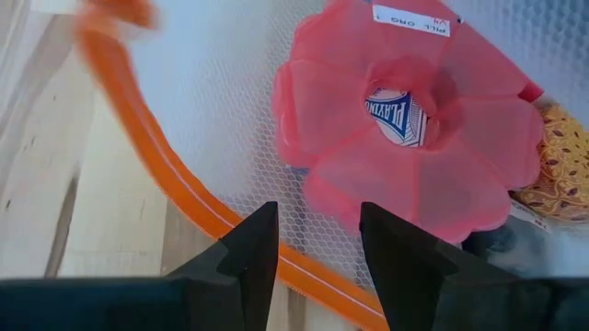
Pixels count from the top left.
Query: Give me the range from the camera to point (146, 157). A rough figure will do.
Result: Estimated at 152 millimetres.
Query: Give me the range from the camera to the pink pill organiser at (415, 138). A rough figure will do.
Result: Estimated at 164 millimetres.
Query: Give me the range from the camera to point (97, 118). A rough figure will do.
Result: Estimated at 157 millimetres.
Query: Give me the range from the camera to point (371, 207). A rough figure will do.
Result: Estimated at 100 millimetres.
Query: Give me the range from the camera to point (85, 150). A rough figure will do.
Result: Estimated at 152 millimetres.
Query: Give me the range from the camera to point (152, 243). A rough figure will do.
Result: Estimated at 144 millimetres.
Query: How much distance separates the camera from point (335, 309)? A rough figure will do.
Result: About 142 millimetres from the camera.
